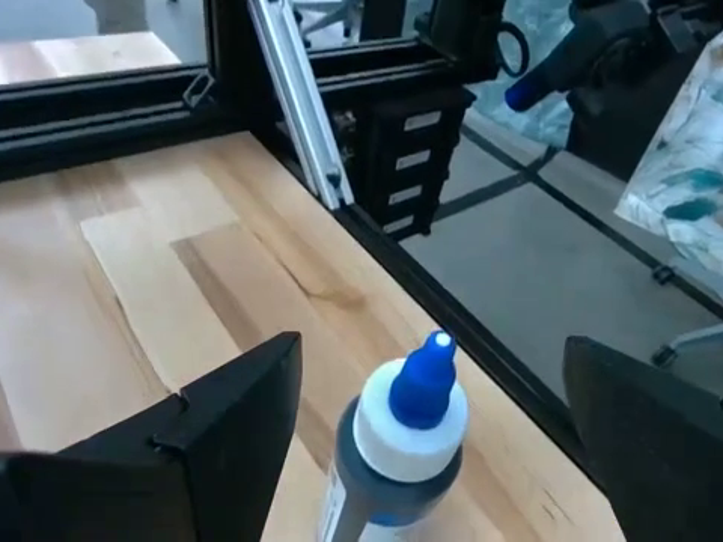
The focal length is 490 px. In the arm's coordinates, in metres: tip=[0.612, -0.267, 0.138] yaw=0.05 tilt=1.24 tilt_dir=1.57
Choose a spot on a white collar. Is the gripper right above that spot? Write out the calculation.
White collar: at (407, 450)
Where the gripper would land: (443, 360)
Offset right in the picture ≈ -0.006 m
Offset up in the picture ≈ -0.012 m
Picture right, in the arm's axes = (cos(yaw), sin(yaw)) = (cos(0.05), sin(0.05)) = (0.999, 0.050)
Picture up, in the arm's axes = (-sin(yaw), cos(yaw)) = (-0.050, 0.999)
Move = offset right × picture right + offset up × picture up = -0.006 × (0.999, 0.050) + (-0.012) × (-0.050, 0.999) = (-0.005, -0.012) m
New position = tip + move = (0.612, -0.267) + (-0.005, -0.012) = (0.607, -0.279) m
Distance to move = √((-0.005)² + (-0.012)²) = 0.013 m
Lined up (within 0.02 m)? 0.013 < 0.02, so yes
